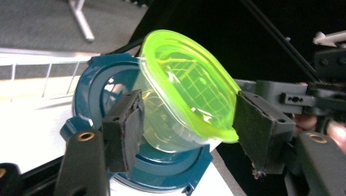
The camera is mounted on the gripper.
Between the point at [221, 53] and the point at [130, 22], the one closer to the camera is the point at [221, 53].
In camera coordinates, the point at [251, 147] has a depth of 8.8 cm.
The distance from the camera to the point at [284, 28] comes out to 94.5 cm.
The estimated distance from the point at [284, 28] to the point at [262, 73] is 26.3 cm.
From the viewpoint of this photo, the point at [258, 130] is 8.1 cm away.
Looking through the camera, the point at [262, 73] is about 103.4 cm away.
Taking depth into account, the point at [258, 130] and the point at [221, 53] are 113.8 cm apart.
